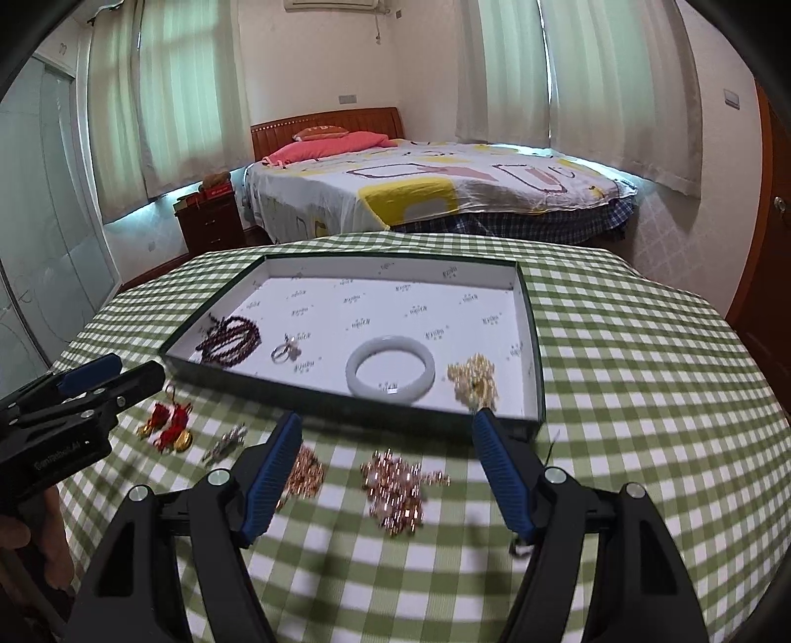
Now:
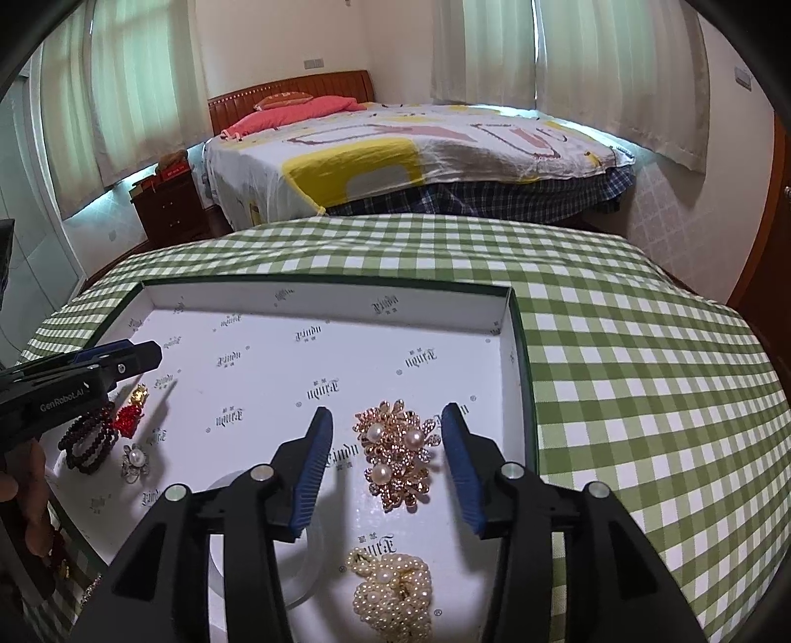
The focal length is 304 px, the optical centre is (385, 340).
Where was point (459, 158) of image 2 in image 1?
[485, 194]
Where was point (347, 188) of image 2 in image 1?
[404, 213]
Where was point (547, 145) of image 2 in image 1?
[556, 182]
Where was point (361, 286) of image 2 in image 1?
[434, 260]
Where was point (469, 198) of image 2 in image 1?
[492, 225]
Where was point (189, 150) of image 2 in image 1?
[232, 172]
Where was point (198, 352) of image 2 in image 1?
[325, 297]
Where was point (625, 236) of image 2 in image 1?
[631, 262]
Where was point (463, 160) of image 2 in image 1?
[488, 196]
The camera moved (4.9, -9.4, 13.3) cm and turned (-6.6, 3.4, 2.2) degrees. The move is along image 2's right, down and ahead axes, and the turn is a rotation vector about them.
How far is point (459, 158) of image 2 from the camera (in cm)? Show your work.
Match in image 1: (485, 194)
Lens distortion: too large to triangulate
Depth by eye ≈ 46.8 cm
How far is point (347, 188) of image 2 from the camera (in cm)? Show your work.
Match in image 1: (404, 213)
Lens distortion: too large to triangulate
Depth by eye ≈ 40.0 cm
